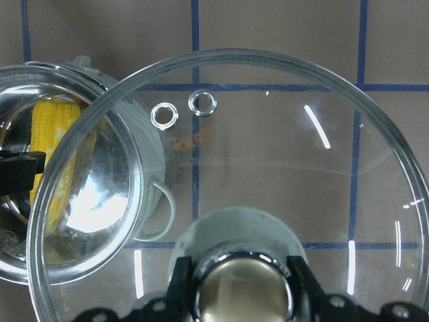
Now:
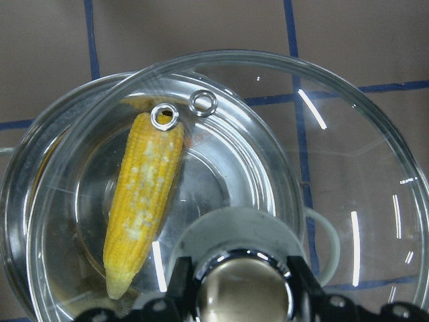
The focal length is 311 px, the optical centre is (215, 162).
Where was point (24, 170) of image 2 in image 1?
out of view
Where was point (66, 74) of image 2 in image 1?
[2, 48]
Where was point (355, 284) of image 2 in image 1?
hidden
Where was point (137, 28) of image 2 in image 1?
[63, 14]
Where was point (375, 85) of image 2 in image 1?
[261, 84]
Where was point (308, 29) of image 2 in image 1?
[209, 28]
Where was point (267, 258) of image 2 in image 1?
moved
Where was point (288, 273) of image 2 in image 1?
moved
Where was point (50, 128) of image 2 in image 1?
out of view
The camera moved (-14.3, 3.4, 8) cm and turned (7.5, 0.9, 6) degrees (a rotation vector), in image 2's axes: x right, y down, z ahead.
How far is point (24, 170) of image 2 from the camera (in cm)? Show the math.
Same point in image 1: out of view, so can't triangulate
Depth ≈ 23.8 cm
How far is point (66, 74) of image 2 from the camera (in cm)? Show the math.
Same point in image 1: (2, 48)
Lens distortion: small
Without the rotation = (2, 48) rotated by (-7.5, -0.9, -6) degrees = (-6, 113)
Disparity in x = -6 - 66 = -72 px
Pixels from centre = -6 - 215 = -221 px
Depth = (focal length · move right - pixels from centre · move ahead) / disparity = (311 · (-14.3) - (-221) · 8) / (-72) = (-4447.3 - (-1768)) / (-72) = -2679.3 / (-72) = 37.2 cm
